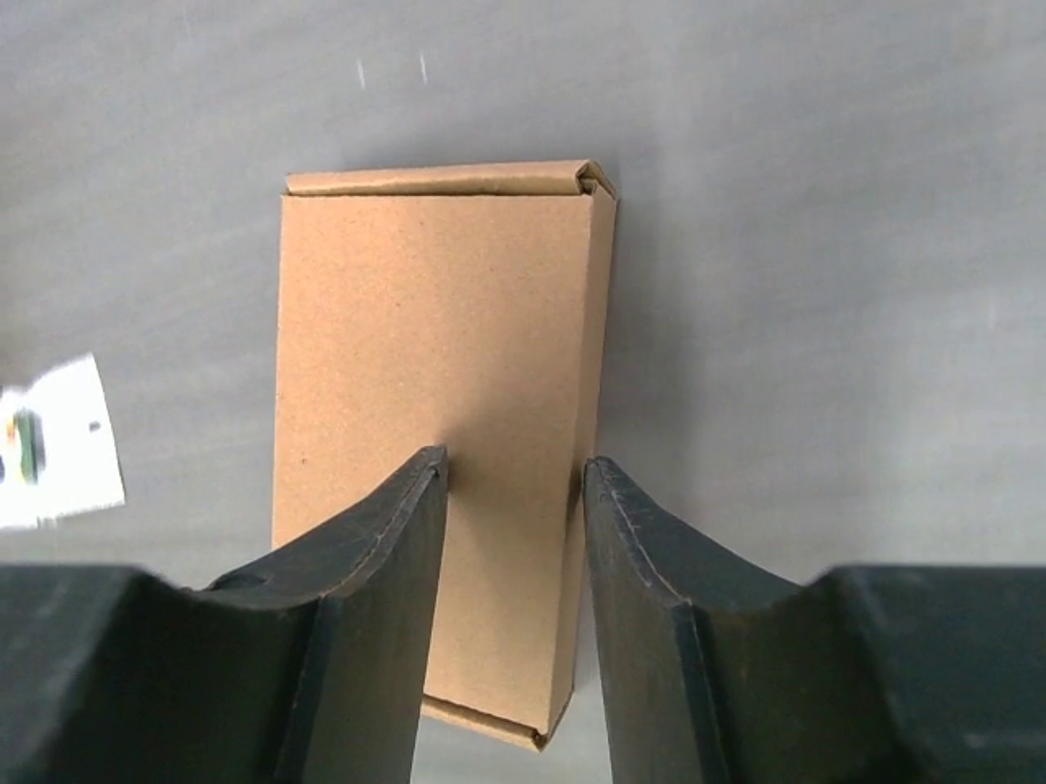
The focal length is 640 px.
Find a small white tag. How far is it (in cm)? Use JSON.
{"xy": [59, 466], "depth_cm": 23.5}
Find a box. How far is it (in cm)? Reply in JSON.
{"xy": [445, 289], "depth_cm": 14.3}
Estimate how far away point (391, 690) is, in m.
0.090
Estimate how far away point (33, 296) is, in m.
0.237
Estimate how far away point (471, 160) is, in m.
0.167
